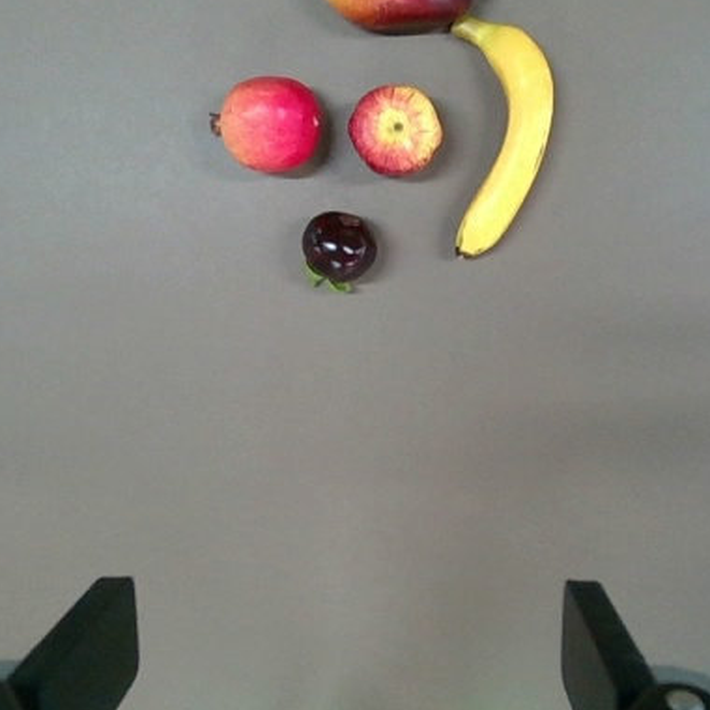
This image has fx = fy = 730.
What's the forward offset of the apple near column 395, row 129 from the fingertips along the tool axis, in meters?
0.406 m
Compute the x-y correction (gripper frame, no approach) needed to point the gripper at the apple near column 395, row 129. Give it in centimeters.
Right 1.0 cm, then up 19.1 cm
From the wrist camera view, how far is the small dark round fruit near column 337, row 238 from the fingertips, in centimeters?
44.2 cm
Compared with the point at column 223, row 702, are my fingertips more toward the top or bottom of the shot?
Top
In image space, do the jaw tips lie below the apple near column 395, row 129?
Yes
